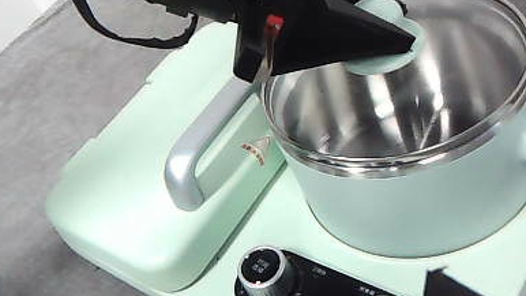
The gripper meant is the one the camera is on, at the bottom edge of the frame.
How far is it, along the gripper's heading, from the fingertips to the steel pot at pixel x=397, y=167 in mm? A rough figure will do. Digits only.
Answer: 194
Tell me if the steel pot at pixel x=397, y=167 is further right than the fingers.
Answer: Yep
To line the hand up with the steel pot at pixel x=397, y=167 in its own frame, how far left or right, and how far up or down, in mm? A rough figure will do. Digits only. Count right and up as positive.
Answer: [98, -56]
